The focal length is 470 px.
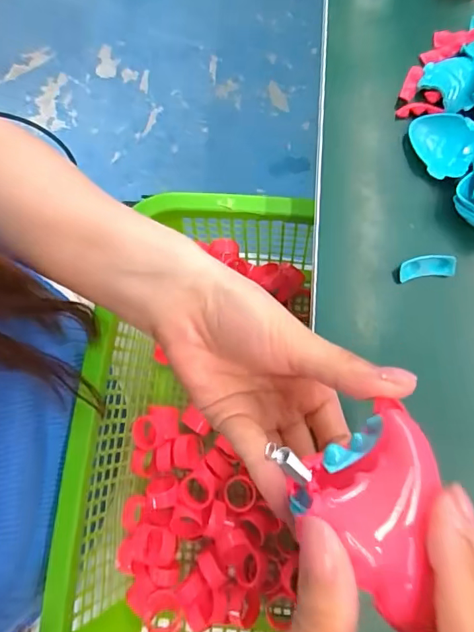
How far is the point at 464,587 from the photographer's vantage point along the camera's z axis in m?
0.14

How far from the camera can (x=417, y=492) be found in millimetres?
166

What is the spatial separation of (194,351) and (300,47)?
1.11m

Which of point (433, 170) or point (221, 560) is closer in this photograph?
point (433, 170)

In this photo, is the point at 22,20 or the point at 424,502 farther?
the point at 22,20

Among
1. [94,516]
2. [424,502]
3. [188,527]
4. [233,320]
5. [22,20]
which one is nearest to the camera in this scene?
[424,502]

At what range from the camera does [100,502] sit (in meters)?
0.36

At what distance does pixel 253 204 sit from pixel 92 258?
0.14 meters

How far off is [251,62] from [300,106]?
0.567ft

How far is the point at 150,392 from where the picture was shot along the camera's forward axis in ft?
1.38

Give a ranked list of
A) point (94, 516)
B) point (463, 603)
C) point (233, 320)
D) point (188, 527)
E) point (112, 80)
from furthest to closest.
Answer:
point (112, 80) > point (188, 527) > point (94, 516) > point (233, 320) > point (463, 603)

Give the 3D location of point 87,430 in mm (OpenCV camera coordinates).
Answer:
(-97, 72, 322)

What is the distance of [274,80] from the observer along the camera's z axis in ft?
3.57

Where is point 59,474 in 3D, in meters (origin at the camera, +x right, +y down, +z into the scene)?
(-0.115, 0.100, 0.326)

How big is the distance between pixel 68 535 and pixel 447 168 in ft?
1.11

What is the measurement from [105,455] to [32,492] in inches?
2.46

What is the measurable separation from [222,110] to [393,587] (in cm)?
110.9

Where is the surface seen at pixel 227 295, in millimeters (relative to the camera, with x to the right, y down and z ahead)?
(-5, -10, 218)

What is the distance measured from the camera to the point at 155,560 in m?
0.39

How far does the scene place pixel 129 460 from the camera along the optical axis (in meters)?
0.40

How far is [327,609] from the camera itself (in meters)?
0.15

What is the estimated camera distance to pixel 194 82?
1.09 m

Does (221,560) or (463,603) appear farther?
(221,560)
